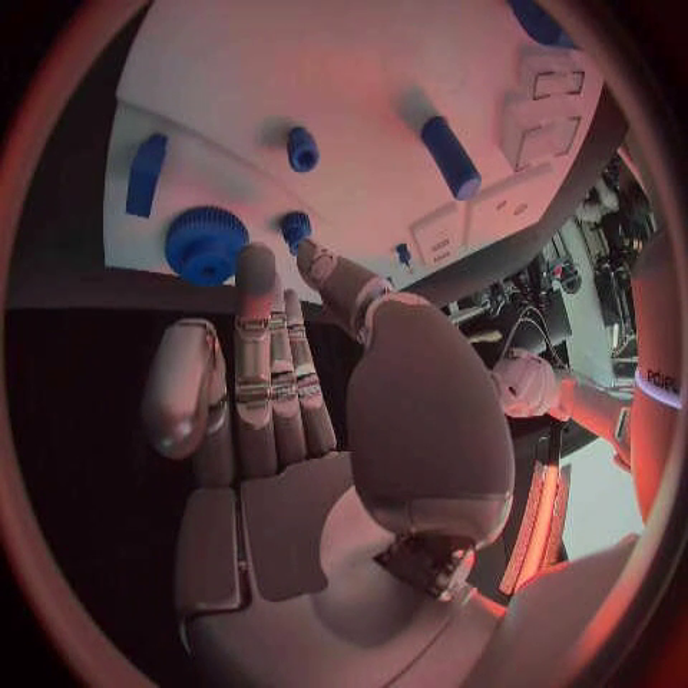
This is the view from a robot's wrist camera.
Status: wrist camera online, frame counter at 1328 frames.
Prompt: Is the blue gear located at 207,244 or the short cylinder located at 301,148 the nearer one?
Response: It's the short cylinder.

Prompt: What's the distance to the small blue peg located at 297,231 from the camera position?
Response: I'd say 12.5 cm.

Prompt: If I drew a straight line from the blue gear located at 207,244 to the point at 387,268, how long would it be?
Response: 21.9 cm

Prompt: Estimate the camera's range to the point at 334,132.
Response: That's 7.6 cm.

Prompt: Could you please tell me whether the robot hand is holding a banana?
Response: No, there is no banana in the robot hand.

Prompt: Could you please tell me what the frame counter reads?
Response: 1328 frames

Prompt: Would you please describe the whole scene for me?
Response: A grey robot hand with jointed fingers reaches towards a pale board fitted with various blue parts. The view is round with dark edges and a reddish tint, and cluttered equipment can be seen in the background on the right.

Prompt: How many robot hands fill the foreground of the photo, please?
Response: There is one robot hand in the foreground.

